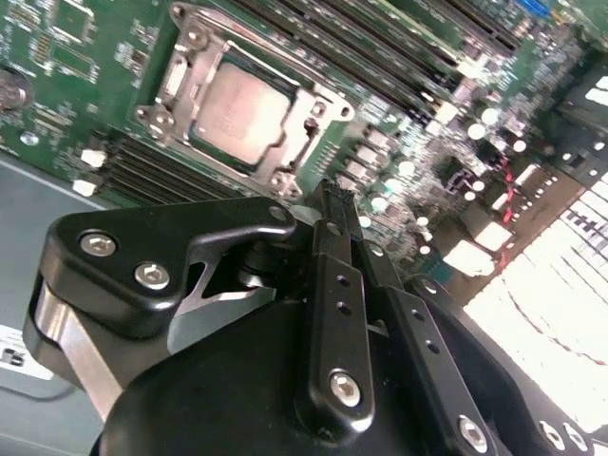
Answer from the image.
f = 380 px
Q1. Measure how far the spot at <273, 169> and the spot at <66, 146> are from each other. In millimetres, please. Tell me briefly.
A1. About 120 millimetres.

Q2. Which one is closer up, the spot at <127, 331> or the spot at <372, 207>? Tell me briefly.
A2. The closer one is the spot at <127, 331>.

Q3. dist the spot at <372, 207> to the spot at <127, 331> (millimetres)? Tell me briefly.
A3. approx 180 millimetres

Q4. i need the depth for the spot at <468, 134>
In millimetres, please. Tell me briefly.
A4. Its depth is about 199 millimetres.

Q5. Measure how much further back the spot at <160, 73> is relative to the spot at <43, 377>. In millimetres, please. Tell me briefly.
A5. About 51 millimetres further away.

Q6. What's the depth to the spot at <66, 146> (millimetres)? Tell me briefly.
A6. 215 millimetres.

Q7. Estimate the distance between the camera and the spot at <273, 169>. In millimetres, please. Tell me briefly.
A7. It's about 212 millimetres away.

